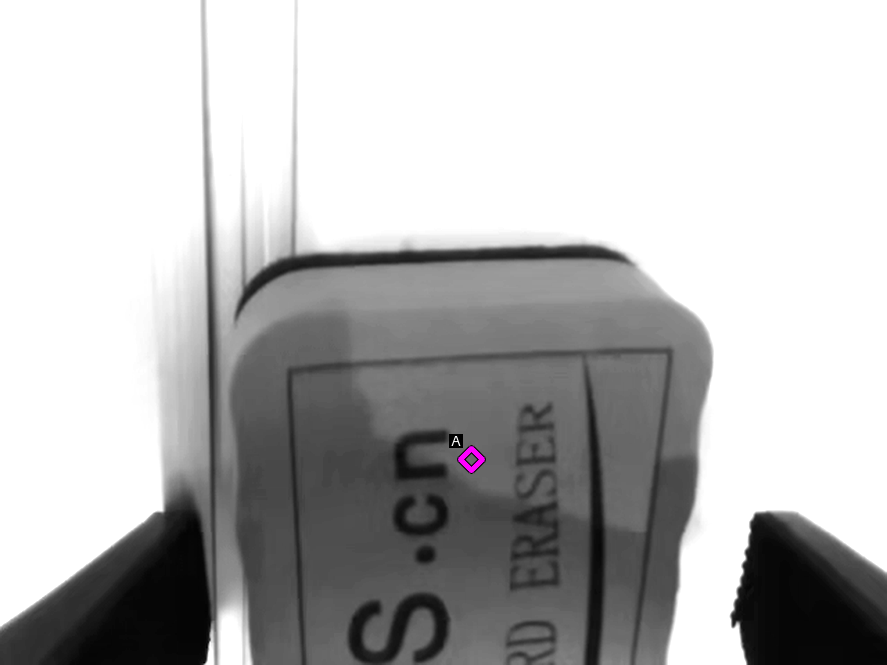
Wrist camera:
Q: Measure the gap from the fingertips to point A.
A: My estimate: 0.033 meters.
